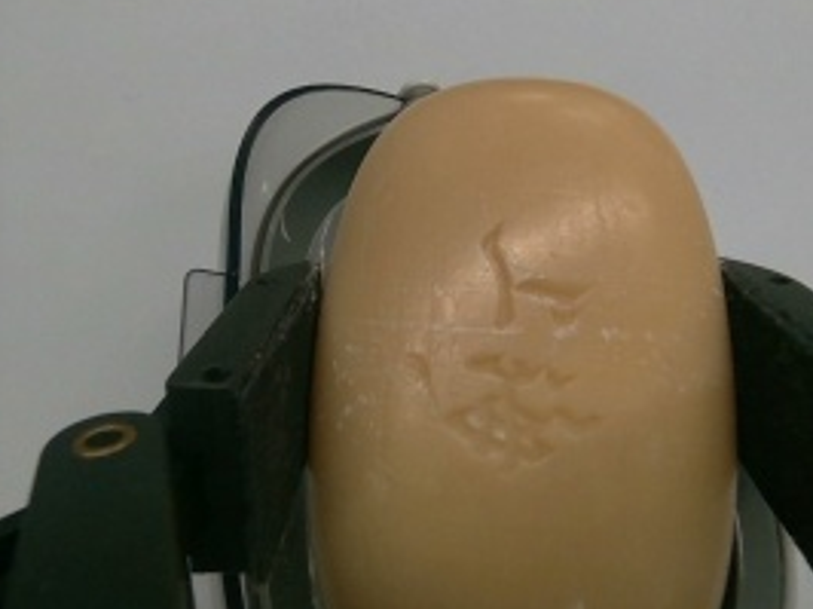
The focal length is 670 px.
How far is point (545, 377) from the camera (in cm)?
7.7
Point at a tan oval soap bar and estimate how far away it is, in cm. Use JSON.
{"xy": [527, 414], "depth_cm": 7.6}
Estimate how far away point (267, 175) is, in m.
0.14
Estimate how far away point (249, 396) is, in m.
0.07
